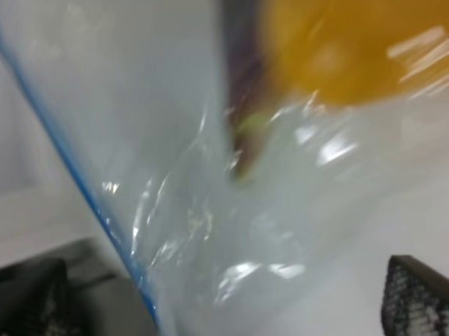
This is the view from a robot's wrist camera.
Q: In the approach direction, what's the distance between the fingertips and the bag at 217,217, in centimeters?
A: ~22cm.
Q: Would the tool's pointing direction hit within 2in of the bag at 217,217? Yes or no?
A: No.
